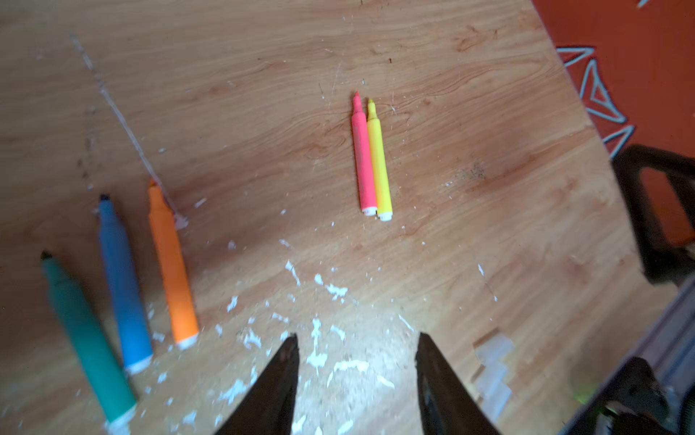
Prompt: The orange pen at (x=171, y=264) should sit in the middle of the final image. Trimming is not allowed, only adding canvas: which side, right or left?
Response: Left

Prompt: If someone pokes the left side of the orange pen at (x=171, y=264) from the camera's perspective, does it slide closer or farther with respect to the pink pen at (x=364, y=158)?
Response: Closer

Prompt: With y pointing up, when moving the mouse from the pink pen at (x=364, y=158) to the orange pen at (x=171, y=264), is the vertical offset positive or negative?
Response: Negative

